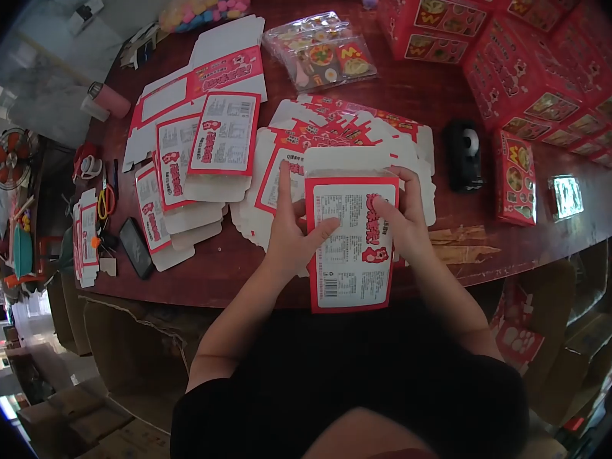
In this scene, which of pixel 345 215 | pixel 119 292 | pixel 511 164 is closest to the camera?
pixel 345 215

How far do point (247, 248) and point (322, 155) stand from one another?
256mm

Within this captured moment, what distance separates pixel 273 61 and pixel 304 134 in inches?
11.20

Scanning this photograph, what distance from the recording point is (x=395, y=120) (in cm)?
44.4

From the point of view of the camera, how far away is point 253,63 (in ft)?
1.589

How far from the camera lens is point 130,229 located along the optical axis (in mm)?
502

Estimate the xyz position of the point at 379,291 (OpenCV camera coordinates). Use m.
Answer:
(0.111, 0.095, 0.337)

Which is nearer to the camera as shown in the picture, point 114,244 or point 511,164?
point 511,164

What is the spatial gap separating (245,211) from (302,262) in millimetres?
179

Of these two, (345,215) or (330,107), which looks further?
(330,107)

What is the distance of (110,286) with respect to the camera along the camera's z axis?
0.507 metres

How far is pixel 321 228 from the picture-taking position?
0.299 meters

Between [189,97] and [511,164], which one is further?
[189,97]

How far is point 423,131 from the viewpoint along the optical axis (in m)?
0.428

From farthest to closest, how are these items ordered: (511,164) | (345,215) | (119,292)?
1. (119,292)
2. (511,164)
3. (345,215)

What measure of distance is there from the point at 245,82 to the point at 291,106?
0.142m

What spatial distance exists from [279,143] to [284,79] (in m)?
0.216

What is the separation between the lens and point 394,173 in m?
0.284

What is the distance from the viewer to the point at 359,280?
330 mm

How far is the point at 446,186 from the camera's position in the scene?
0.428m

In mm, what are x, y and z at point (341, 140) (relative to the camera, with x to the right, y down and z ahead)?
(61, -153, 382)

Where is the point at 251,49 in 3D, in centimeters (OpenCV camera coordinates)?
(-15.4, -49.1, 49.4)

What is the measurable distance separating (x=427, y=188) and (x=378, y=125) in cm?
14.1
